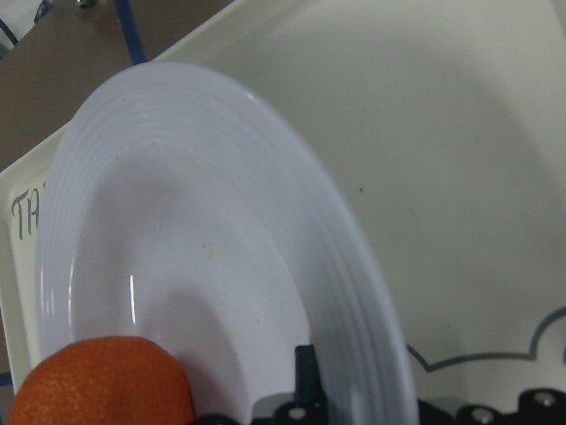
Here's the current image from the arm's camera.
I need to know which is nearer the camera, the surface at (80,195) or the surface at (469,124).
The surface at (469,124) is the nearer one.
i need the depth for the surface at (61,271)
The depth is 22.7 centimetres.
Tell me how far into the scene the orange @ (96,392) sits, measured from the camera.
Depth: 16.2 centimetres.
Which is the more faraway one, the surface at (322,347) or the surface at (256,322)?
The surface at (256,322) sits farther back.
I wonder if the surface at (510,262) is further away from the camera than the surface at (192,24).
no
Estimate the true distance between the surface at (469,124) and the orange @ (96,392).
I'd say 16.2 centimetres.
